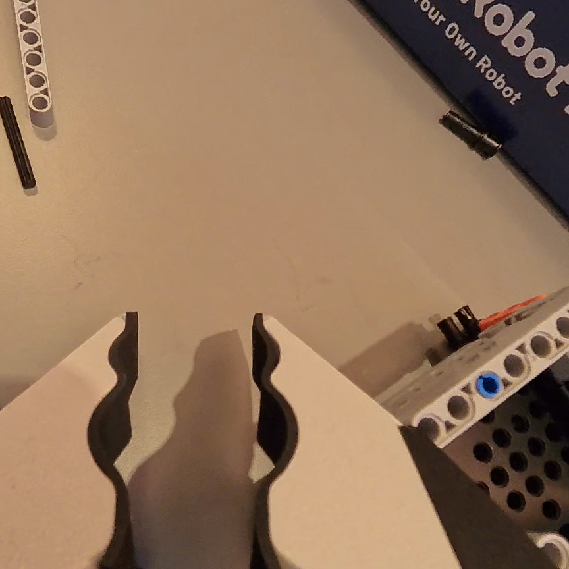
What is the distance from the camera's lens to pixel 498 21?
209 mm

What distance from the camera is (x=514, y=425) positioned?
0.532 feet

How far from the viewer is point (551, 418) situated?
0.17m

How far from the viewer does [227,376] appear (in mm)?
166

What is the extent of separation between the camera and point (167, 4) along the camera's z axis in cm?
21.0

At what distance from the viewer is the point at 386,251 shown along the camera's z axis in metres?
0.20

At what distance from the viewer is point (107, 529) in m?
0.07
